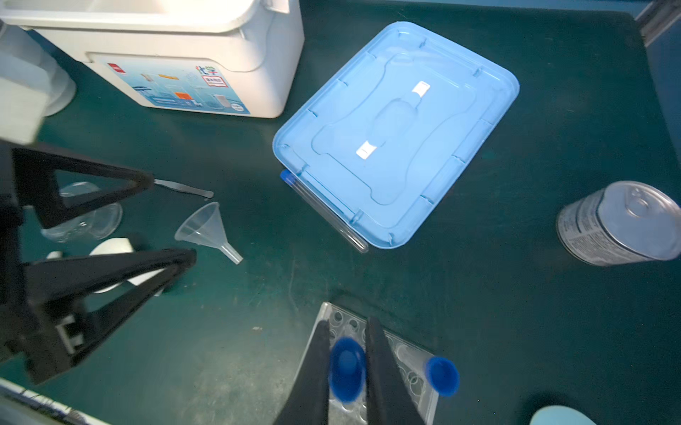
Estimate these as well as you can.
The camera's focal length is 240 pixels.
Give an estimate of the distance between the spot at pixel [103, 32] and the blue-capped test tube near [346, 369]. Use mm. Number only. -> 412
Identify the one closer to the camera: the blue-capped test tube near [346, 369] or the spot at pixel [193, 376]. -> blue-capped test tube near [346, 369]
I need the actual distance from the spot at pixel [310, 87] to the spot at pixel [319, 139], not the on-screen one. Use mm. Number only. -> 105
I need to know which is nearer the camera, the spot at pixel [142, 180] or the spot at pixel [103, 32]. -> spot at pixel [142, 180]
Could you figure out which of the spot at pixel [299, 32] and the spot at pixel [262, 328] is farther away? -> spot at pixel [299, 32]
Camera-to-spot at pixel [310, 87] range (mm)? Number only. -> 417
